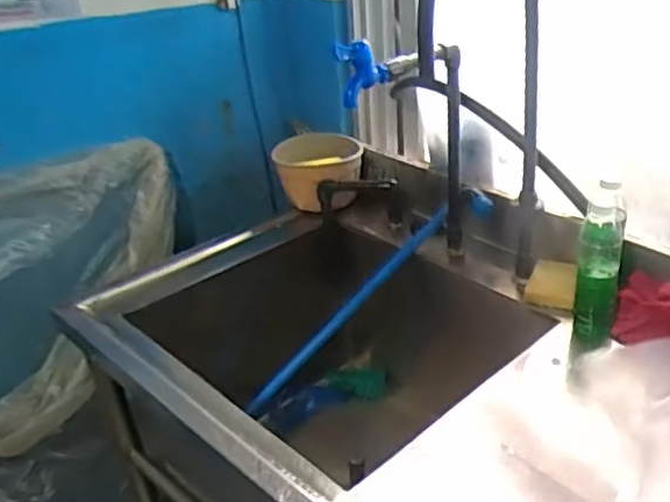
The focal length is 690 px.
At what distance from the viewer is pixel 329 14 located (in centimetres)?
134.5

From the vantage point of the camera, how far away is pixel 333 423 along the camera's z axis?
55.31 inches

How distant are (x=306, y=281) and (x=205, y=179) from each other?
0.365 meters

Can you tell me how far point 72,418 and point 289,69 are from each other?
0.754 m

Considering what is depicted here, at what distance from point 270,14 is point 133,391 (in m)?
0.735

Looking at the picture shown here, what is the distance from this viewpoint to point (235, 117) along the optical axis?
4.949ft

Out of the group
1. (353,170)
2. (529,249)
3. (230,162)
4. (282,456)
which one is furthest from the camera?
(230,162)

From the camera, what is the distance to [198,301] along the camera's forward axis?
1.223 m

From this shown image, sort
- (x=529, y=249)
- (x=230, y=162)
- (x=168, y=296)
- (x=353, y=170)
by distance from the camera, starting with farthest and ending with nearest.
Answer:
(x=230, y=162)
(x=353, y=170)
(x=168, y=296)
(x=529, y=249)

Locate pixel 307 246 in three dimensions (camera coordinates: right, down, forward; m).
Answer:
(-0.044, -0.007, 1.291)

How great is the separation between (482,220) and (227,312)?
467mm

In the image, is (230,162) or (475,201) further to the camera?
(230,162)

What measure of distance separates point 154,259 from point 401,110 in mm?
563

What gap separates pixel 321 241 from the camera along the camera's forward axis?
1.302m

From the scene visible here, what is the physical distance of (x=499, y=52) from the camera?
1363mm

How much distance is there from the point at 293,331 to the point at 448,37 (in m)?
0.641

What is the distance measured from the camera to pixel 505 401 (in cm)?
85.4

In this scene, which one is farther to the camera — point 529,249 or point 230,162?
point 230,162

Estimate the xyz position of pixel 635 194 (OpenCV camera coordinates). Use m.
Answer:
(0.504, -0.096, 1.092)

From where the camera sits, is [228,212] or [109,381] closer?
[109,381]

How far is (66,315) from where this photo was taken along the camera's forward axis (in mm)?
1123

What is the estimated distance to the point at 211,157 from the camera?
1.513 meters

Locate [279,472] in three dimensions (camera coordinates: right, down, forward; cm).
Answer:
(-5.8, 24.9, 80.4)
